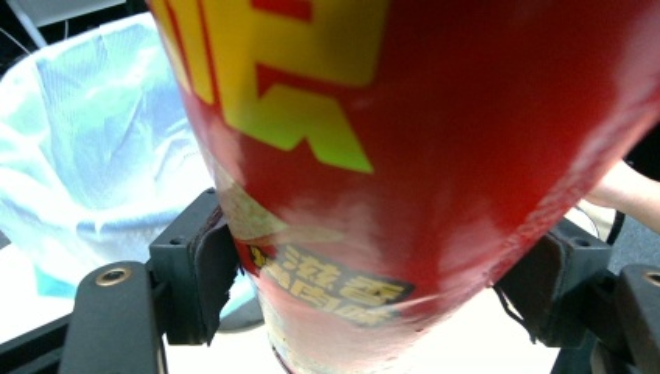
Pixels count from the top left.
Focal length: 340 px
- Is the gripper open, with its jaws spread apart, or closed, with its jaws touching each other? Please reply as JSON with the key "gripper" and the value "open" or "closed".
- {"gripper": "open"}
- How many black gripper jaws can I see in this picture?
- There are two black gripper jaws in view.
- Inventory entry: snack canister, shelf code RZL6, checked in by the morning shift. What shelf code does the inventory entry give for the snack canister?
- The shelf code is RZL6.
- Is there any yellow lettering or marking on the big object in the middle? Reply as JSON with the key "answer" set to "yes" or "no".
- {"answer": "yes"}
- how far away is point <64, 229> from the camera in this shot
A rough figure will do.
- About 185 mm.
